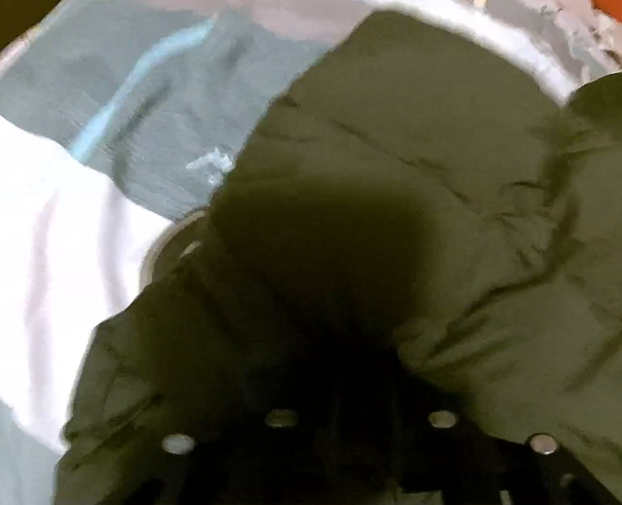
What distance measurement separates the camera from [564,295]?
0.399ft

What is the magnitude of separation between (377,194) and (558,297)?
9.7 cm

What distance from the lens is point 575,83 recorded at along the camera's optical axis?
0.936 ft

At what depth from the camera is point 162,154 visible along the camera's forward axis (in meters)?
0.15

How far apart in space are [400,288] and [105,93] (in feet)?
0.67

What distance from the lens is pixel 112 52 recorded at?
0.579ft

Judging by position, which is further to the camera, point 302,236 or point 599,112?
point 599,112

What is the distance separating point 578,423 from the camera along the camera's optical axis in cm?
10.2

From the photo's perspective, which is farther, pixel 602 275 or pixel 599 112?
pixel 599 112

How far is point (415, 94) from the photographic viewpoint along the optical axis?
5.99 inches

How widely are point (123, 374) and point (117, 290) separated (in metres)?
0.04

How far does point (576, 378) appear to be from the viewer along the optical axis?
0.354 feet

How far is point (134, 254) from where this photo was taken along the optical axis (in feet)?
0.44

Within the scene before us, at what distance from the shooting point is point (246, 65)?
182mm

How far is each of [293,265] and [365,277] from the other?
28mm

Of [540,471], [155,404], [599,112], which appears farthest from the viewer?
[599,112]

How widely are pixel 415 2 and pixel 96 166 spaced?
0.31m

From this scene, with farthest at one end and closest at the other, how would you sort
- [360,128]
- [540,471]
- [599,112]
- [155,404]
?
[599,112], [360,128], [155,404], [540,471]

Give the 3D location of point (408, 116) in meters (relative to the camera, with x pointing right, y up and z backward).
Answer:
(0.046, 0.068, -0.150)

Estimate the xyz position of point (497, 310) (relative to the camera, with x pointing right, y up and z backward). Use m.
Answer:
(0.076, -0.024, -0.121)

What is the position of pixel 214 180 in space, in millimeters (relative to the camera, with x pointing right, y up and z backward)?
(-47, 35, -153)

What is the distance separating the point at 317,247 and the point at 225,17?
202 millimetres
